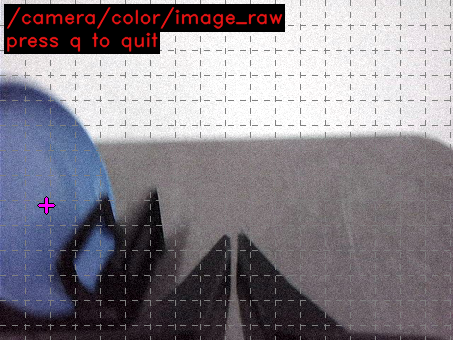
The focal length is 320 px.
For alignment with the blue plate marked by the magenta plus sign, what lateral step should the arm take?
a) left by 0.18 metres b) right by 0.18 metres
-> a
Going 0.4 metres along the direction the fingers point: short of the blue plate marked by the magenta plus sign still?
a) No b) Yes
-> a
